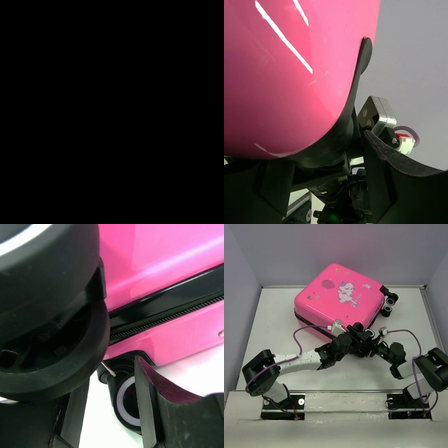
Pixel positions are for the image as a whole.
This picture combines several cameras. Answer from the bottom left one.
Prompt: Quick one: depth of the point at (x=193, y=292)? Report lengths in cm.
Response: 10.2 cm or so.

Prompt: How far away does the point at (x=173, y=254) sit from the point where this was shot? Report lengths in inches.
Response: 3.7 in, roughly.

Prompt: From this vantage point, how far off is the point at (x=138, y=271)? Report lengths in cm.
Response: Somewhere near 9.6 cm.

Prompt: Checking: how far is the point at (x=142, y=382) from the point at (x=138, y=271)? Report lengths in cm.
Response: Roughly 6.2 cm in a straight line.

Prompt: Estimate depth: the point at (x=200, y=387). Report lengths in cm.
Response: It's roughly 17.8 cm from the lens.

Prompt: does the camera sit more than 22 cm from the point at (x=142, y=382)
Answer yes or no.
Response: No.

